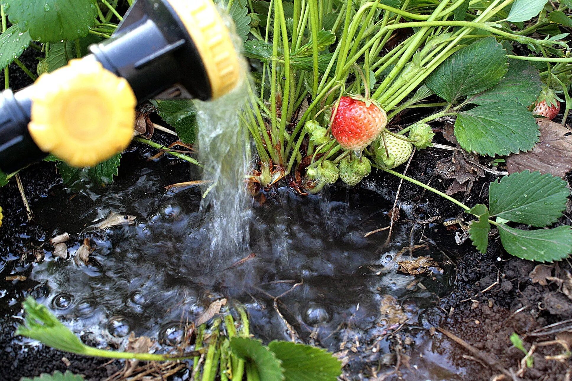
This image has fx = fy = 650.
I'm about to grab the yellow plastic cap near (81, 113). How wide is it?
Maybe 4.5cm.
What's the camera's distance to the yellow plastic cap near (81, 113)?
Roughly 27.8cm from the viewpoint.
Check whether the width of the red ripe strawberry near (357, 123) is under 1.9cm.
nope
